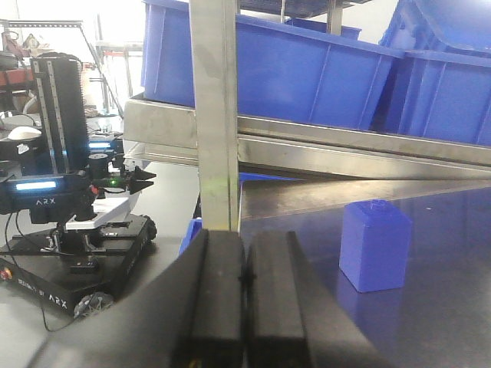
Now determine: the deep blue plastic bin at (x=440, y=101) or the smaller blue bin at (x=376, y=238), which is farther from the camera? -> the deep blue plastic bin
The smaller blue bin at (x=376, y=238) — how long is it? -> about 8.2 centimetres
